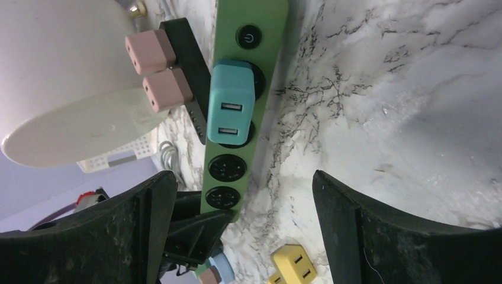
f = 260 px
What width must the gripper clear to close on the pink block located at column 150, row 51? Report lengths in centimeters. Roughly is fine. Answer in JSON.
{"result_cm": 5}

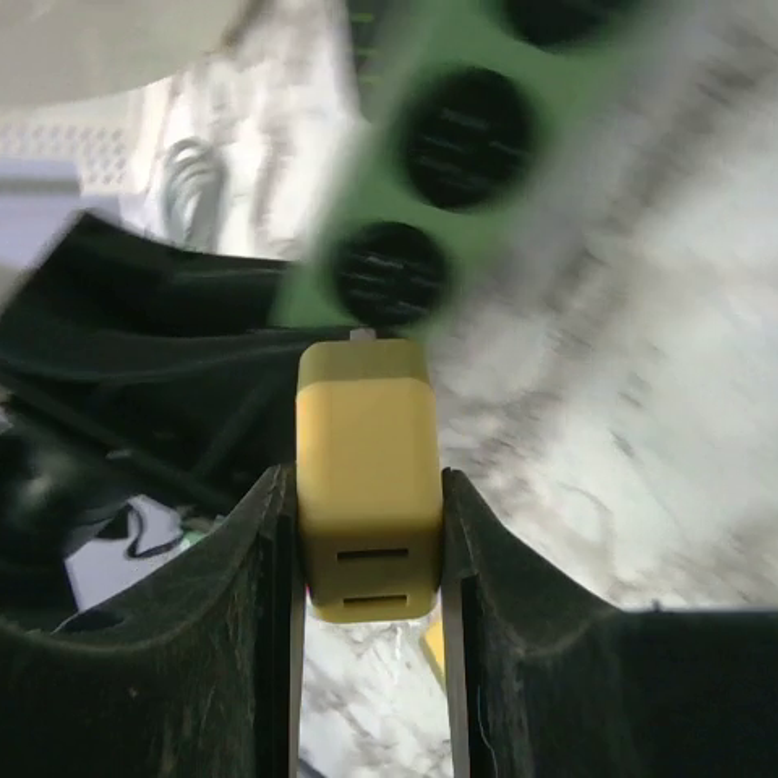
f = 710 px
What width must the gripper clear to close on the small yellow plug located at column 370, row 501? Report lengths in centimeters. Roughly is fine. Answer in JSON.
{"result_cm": 3}

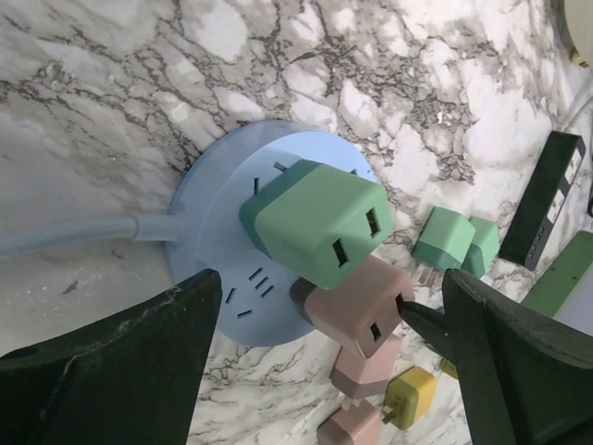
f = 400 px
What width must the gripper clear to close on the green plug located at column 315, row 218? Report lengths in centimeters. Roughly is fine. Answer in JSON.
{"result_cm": 5}

